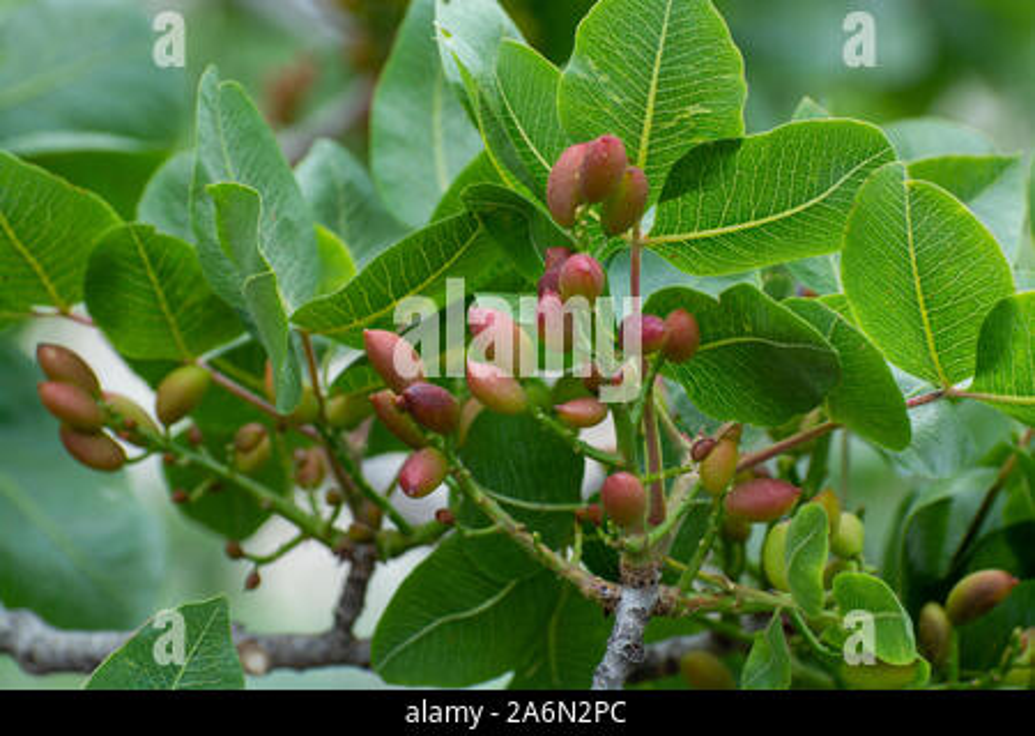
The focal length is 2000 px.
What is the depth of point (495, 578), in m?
0.566
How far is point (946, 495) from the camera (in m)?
0.594
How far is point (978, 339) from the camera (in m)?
0.497
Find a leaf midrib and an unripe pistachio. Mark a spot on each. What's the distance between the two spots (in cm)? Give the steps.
Leaf midrib: at (767, 219), depth ≈ 49.3 cm
Unripe pistachio: at (762, 500), depth ≈ 49.8 cm
Offset in the image plane ≈ 7.0 cm
Depth offset = 49.8 - 49.3 = 0.5 cm
Straight-line distance = √(offset in the image plane² + depth offset²) = √(7.0² + 0.5²) = 7.0 cm
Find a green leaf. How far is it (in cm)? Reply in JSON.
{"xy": [261, 173], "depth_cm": 54.6}
